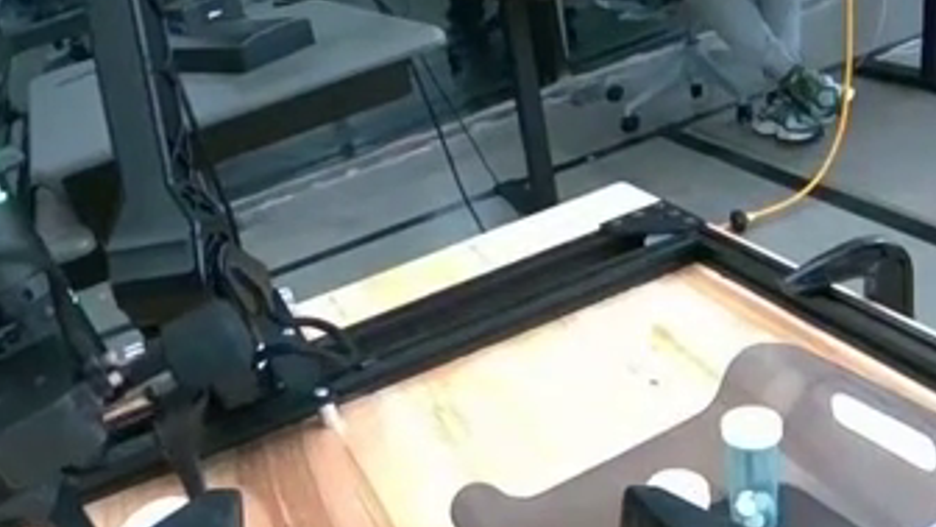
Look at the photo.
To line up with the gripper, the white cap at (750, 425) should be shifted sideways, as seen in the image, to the left.
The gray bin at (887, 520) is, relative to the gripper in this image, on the right.
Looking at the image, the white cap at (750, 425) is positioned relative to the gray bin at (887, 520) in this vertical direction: up.
